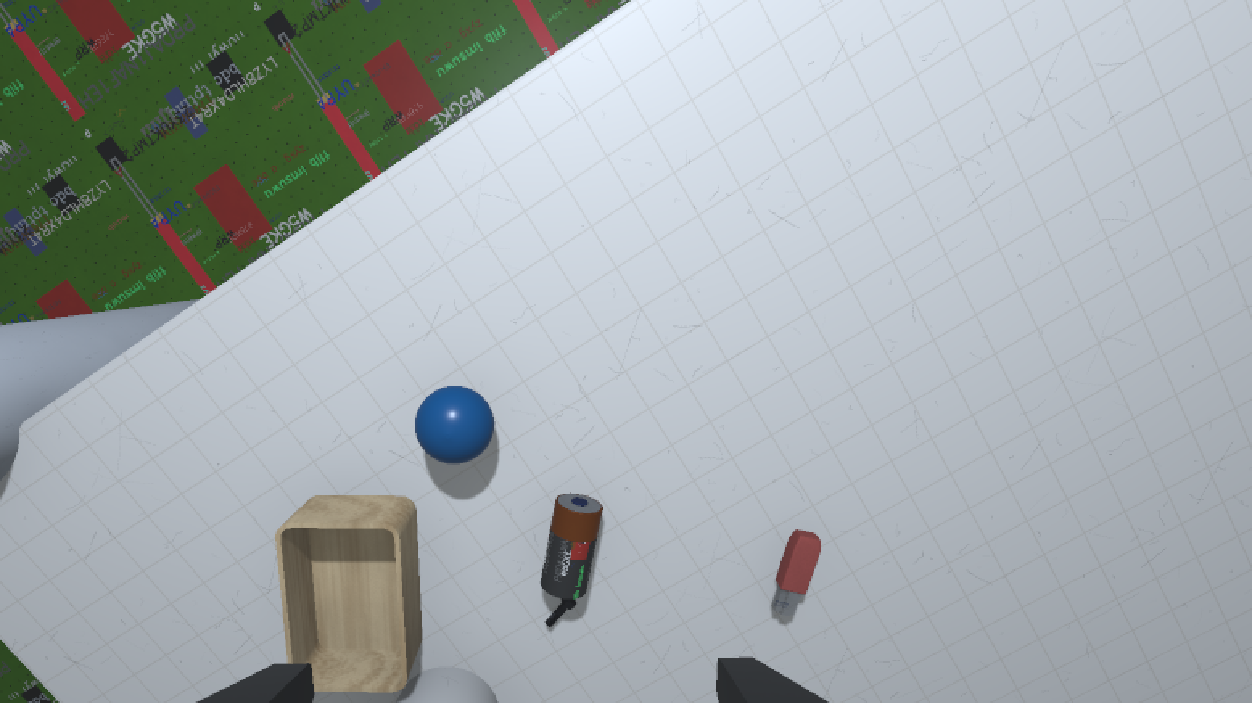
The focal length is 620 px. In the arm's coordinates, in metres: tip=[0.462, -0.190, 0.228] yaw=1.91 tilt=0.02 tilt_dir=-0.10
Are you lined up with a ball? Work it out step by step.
Ball: pixel (454, 425)
Going straight down, the gripper lands at: (548, 408)
Error right in the image ≈ -0.044 m
Error up in the image ≈ 0.002 m
Image right, in the arm's axes = (cos(yaw), sin(yaw)) = (cos(1.91), sin(1.91)) = (-0.333, 0.943)
Image up, in the arm's axes = (-sin(yaw), cos(yaw)) = (-0.943, -0.333)
Move = error right · image right + error up · image up = -0.044 · (-0.333, 0.943) + 0.002 · (-0.943, -0.333) = (0.013, -0.042) m
Target = tip + move = (0.462, -0.190) + (0.013, -0.042) = (0.475, -0.232) m
Length of the move = √(0.013² + (-0.042)²) = 0.044 m
Lined up (within 0.02 m)? 0.044 ≥ 0.02, so no
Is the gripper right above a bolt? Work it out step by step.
Bolt: pixel (560, 612)
Going straight down, the gripper lands at: (548, 408)
Error right in the image ≈ 0.006 m
Error up in the image ≈ -0.118 m
Image right, in the arm's axes = (cos(yaw), sin(yaw)) = (cos(1.91), sin(1.91)) = (-0.333, 0.943)
Image up, in the arm's axes = (-sin(yaw), cos(yaw)) = (-0.943, -0.333)
Move = error right · image right + error up · image up = 0.006 · (-0.333, 0.943) + (-0.118) · (-0.943, -0.333) = (0.109, 0.045) m
Target = tip + move = (0.462, -0.190) + (0.109, 0.045) = (0.571, -0.145) m
Length of the move = √(0.109² + 0.045²) = 0.118 m
Lined up (within 0.02 m)? 0.118 ≥ 0.02, so no
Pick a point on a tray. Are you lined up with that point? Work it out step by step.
Tray: pixel (351, 591)
Going straight down, the gripper lands at: (548, 408)
Error right in the image ≈ -0.114 m
Error up in the image ≈ -0.106 m
Image right, in the arm's axes = (cos(yaw), sin(yaw)) = (cos(1.91), sin(1.91)) = (-0.333, 0.943)
Image up, in the arm's axes = (-sin(yaw), cos(yaw)) = (-0.943, -0.333)
Move = error right · image right + error up · image up = -0.114 · (-0.333, 0.943) + (-0.106) · (-0.943, -0.333) = (0.138, -0.072) m
Target = tip + move = (0.462, -0.190) + (0.138, -0.072) = (0.600, -0.262) m
Length of the move = √(0.138² + (-0.072)²) = 0.156 m
Lined up (within 0.02 m)? 0.156 ≥ 0.02, so no
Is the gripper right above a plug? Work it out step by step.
Plug: pixel (795, 571)
Going straight down, the gripper lands at: (548, 408)
Error right in the image ≈ 0.136 m
Error up in the image ≈ -0.090 m
Image right, in the arm's axes = (cos(yaw), sin(yaw)) = (cos(1.91), sin(1.91)) = (-0.333, 0.943)
Image up, in the arm's axes = (-sin(yaw), cos(yaw)) = (-0.943, -0.333)
Move = error right · image right + error up · image up = 0.136 · (-0.333, 0.943) + (-0.090) · (-0.943, -0.333) = (0.040, 0.158) m
Target = tip + move = (0.462, -0.190) + (0.040, 0.158) = (0.502, -0.032) m
Length of the move = √(0.040² + 0.158²) = 0.163 m
Lined up (within 0.02 m)? 0.163 ≥ 0.02, so no
